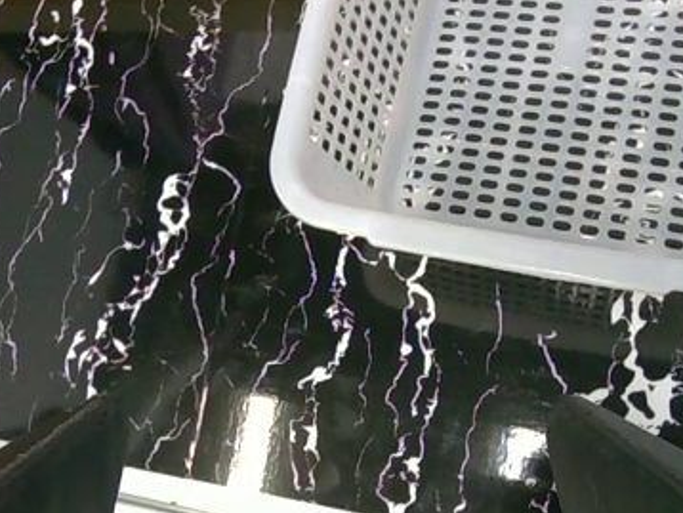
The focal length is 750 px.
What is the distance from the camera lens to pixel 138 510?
47.4cm

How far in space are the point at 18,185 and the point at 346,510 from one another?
1.127ft

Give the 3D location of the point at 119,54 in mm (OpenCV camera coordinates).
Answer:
(-167, -151, 571)

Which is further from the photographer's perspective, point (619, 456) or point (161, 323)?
point (161, 323)

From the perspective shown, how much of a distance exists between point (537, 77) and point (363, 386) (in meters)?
0.224

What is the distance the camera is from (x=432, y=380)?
1.470ft

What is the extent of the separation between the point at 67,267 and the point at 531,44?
0.350 m

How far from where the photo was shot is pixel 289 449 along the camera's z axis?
1.506ft

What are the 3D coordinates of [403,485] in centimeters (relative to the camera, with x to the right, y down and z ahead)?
(3.7, 13.6, 43.6)

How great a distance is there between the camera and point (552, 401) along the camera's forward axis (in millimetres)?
427

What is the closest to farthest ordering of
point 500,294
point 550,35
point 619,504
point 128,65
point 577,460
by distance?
1. point 619,504
2. point 577,460
3. point 500,294
4. point 550,35
5. point 128,65

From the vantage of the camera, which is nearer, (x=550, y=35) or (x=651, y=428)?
(x=651, y=428)

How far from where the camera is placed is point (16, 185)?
1.854ft

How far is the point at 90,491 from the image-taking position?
0.414ft

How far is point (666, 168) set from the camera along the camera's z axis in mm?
440

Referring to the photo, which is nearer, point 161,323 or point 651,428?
point 651,428

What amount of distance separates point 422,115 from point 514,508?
250 mm

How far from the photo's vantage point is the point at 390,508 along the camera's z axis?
0.434 metres

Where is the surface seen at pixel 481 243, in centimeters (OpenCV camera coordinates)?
(6.6, -0.6, 35.4)

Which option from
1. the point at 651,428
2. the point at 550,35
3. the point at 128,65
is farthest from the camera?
the point at 128,65

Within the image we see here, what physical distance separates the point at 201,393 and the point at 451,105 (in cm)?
24.6

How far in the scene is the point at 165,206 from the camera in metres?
0.527

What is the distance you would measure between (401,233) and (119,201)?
0.257 m
